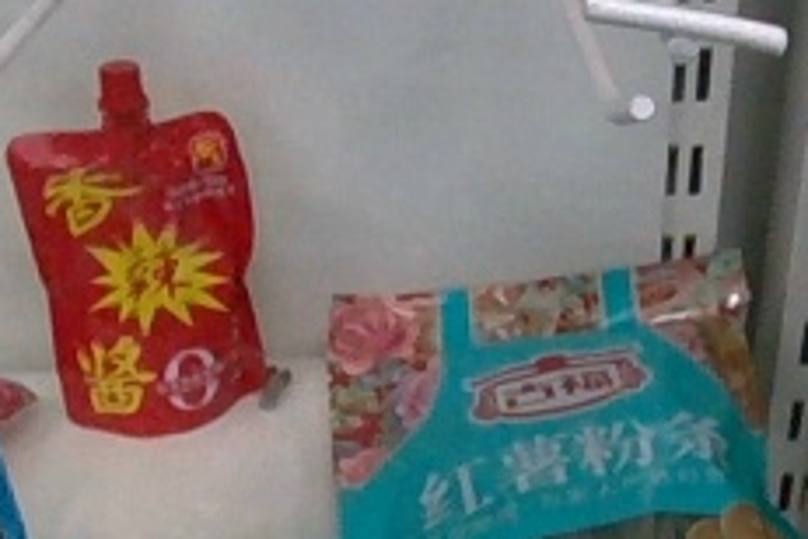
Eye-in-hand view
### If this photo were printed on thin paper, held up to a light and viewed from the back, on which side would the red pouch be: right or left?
Right

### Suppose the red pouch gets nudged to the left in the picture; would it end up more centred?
No

